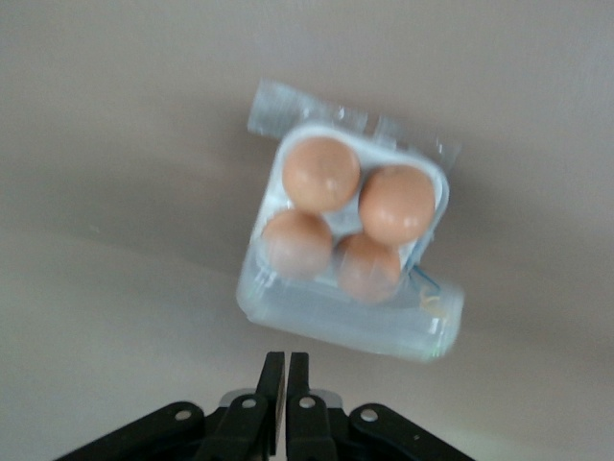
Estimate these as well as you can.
Question: Next: the spot at pixel column 69, row 189 or the spot at pixel column 513, row 74, which is closer to the camera?
Answer: The spot at pixel column 513, row 74.

Question: How far does the camera sit from the egg carton at pixel column 334, row 327?
Answer: 0.272 metres.

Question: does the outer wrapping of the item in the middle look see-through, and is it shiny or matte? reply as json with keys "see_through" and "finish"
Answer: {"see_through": true, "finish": "shiny"}

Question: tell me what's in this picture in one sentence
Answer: four brown eggs sit in a small pale tray with clear plastic around it, with black gripper fingers at the bottom of the view.

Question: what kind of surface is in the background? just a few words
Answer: a plain beige-grey surface

Question: Order the spot at pixel column 222, row 320 and the spot at pixel column 470, row 109 by distance to the camera: which is closest?
Answer: The spot at pixel column 470, row 109.

Question: please estimate depth for the spot at pixel column 52, row 325
Answer: 0.308 metres.

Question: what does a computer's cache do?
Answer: it keeps recently or often used data close at hand so it can be reached faster.

